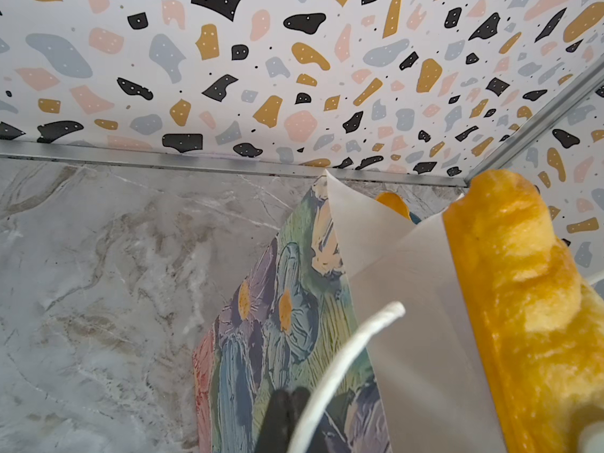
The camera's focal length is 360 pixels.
1. From the surface at (285, 26), how far is the surface at (157, 301) in centimetres?
That's roughly 32.2 cm.
2. Is the surface at (184, 164) set back farther from the camera than the surface at (285, 26)?
Yes.
3. What depth would a depth sensor at the camera report for the surface at (85, 174) in centimetres?
The camera is 41.1 cm from the surface at (85, 174).
4. Estimate the distance between the camera and the surface at (139, 262). Use centimetres.
Depth: 38.9 cm.
